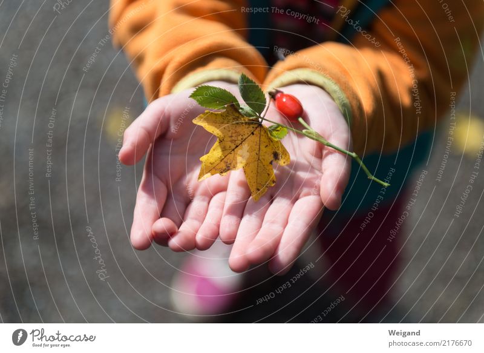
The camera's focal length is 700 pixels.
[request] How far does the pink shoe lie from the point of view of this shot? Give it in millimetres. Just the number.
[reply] 943
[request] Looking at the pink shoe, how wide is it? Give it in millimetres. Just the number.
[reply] 84
